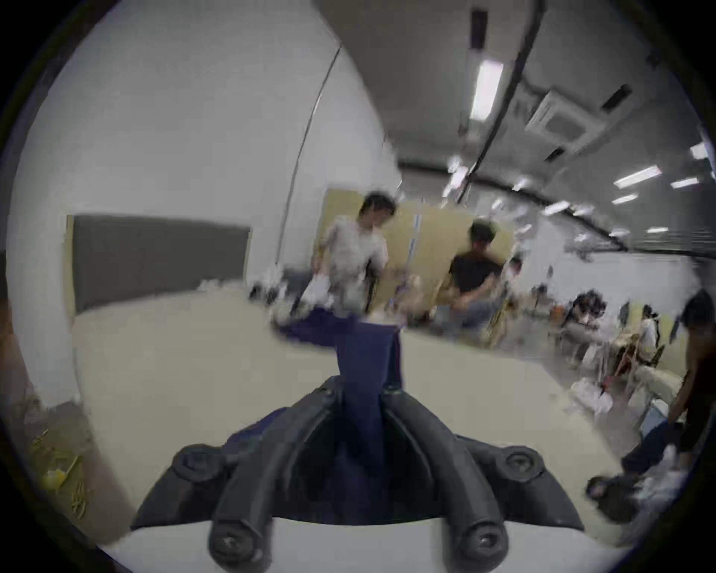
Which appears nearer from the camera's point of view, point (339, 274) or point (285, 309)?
point (285, 309)

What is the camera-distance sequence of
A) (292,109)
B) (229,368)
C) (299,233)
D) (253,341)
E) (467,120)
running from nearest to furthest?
(229,368)
(253,341)
(292,109)
(299,233)
(467,120)

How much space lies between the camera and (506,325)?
3101mm

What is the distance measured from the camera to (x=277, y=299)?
3.831ft

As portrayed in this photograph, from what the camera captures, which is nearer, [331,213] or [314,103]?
[314,103]

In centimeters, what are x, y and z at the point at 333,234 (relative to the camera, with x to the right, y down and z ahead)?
(-18.0, -39.0, 153.7)

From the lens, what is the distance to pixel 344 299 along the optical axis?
1308mm

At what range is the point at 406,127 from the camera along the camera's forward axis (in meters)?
5.66

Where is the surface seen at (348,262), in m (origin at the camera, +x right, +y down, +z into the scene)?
(-0.068, -0.184, 1.532)

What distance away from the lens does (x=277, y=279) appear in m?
1.12

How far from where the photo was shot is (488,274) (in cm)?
147.1

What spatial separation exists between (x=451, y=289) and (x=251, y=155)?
71.54 inches

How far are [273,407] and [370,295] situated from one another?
174.4 centimetres

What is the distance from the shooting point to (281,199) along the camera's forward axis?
1.58 metres

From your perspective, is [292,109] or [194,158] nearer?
[194,158]

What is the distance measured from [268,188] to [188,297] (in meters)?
1.00

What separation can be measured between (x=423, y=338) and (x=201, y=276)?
1.27 metres

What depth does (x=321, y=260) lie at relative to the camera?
1.54 metres

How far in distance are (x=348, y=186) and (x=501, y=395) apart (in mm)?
2836

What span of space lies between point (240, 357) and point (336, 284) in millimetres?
969

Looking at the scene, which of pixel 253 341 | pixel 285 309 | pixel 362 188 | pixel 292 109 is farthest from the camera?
pixel 362 188

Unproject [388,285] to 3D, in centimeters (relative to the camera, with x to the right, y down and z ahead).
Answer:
(30.1, -1.3, 205.0)

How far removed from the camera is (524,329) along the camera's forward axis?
147.31 inches
